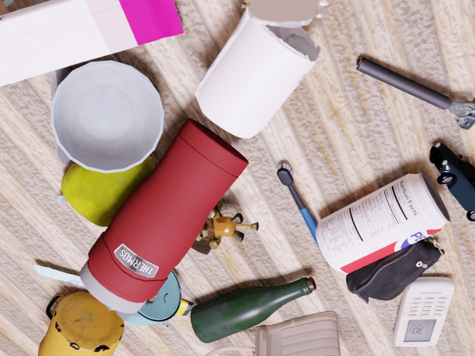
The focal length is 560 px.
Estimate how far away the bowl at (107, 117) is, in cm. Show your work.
Opposite edges: (50, 116), (164, 116)
Actual size across the line of sight ≈ 11.1 cm
Size in the image = 164 - 50 = 114 px
Distance from the camera = focal length · actual size / size in the image = 560 · 11.1 / 114 = 54.5 cm
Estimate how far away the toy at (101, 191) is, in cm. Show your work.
Opposite edges: (63, 174), (149, 174)
Actual size across the line of sight ≈ 9.4 cm
Size in the image = 149 - 63 = 86 px
Distance from the camera = focal length · actual size / size in the image = 560 · 9.4 / 86 = 61.2 cm
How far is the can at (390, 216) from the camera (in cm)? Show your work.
Opposite edges: (321, 253), (439, 194)
Actual size across the line of sight ≈ 14.7 cm
Size in the image = √((439 - 321)² + (253 - 194)²) = 132 px
Distance from the camera = focal length · actual size / size in the image = 560 · 14.7 / 132 = 62.4 cm
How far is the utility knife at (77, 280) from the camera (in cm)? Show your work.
Opposite edges: (37, 272), (190, 308)
Actual size across the line of sight ≈ 21.5 cm
Size in the image = √((190 - 37)² + (308 - 272)²) = 157 px
Distance from the camera = focal length · actual size / size in the image = 560 · 21.5 / 157 = 76.7 cm
